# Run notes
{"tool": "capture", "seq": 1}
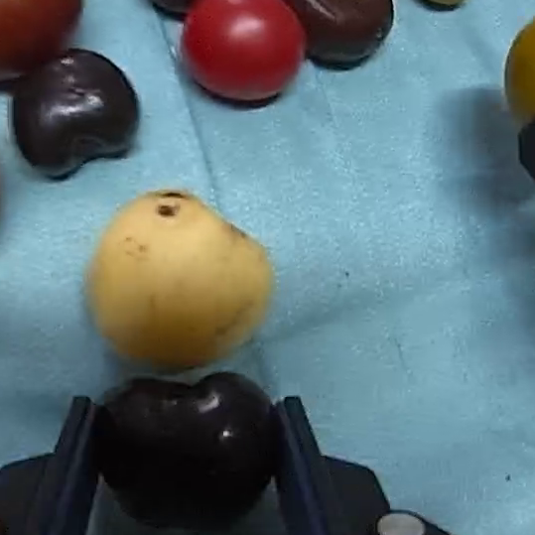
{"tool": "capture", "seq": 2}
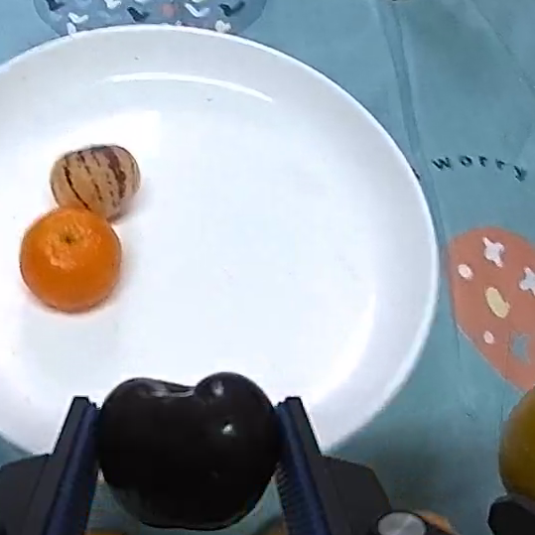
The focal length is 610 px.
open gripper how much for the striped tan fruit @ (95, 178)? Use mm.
40mm

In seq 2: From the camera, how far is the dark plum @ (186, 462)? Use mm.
105mm

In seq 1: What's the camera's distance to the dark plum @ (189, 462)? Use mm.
106mm

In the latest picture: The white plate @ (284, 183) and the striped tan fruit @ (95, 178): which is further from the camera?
the white plate

